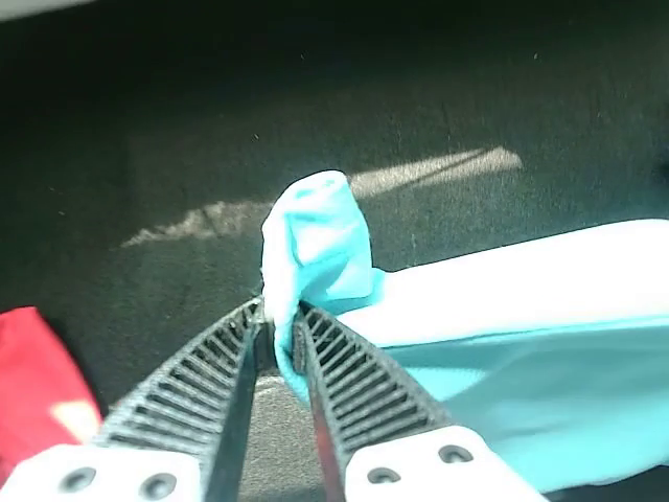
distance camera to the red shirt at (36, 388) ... 30.5 cm
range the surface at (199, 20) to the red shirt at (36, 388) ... 27.3 cm
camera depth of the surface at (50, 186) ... 33.8 cm
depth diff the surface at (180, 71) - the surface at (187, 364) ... 23.8 cm
